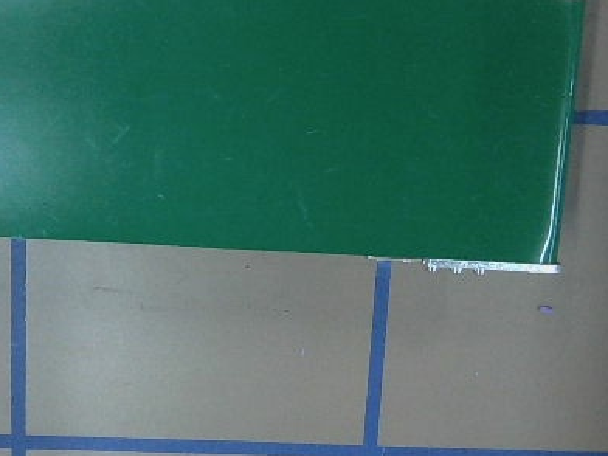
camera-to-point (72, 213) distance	394 mm.
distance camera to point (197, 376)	491 mm.
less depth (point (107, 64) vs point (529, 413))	Point (107, 64).
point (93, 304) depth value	477 mm.
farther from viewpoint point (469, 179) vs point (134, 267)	Point (134, 267).
